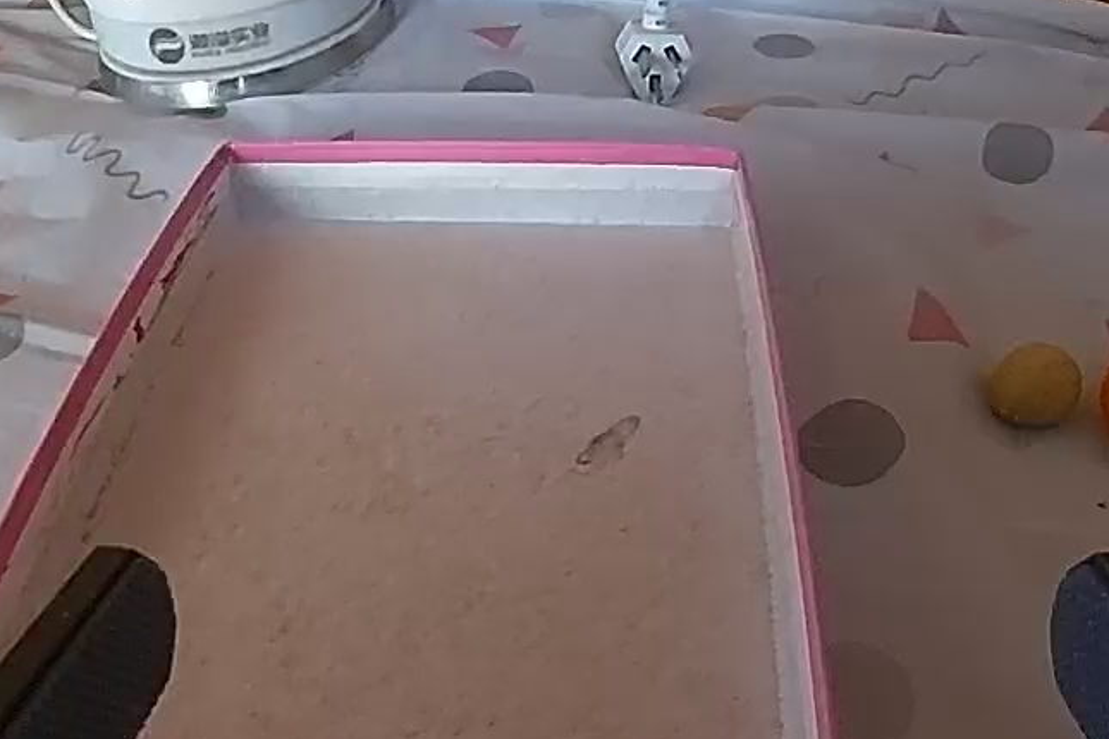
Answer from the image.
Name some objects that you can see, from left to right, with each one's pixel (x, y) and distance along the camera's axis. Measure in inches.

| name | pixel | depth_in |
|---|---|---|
| white power plug | [654, 57] | 18.0 |
| brown nut | [1035, 384] | 11.7 |

